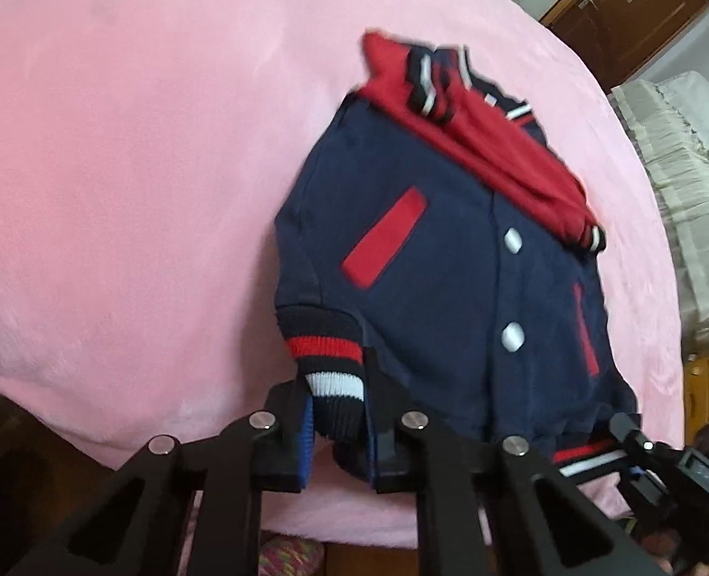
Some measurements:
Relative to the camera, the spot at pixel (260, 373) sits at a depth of 6.1 in.
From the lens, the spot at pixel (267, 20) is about 9.7 in away.
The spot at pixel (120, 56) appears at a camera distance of 6.6 in.
